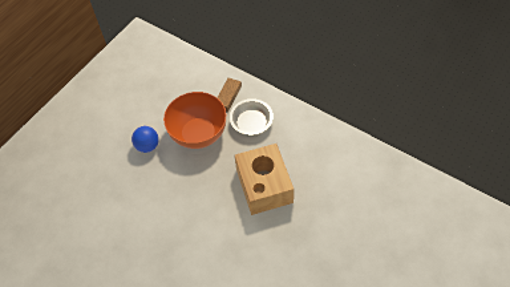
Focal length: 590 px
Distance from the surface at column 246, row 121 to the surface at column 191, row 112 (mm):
85
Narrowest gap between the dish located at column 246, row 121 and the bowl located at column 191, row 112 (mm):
11
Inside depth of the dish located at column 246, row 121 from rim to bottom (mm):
14
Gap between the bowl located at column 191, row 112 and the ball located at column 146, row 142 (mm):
16
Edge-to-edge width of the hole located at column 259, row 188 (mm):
17
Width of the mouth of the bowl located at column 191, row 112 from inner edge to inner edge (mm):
90
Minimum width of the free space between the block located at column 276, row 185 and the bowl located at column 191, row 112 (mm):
42
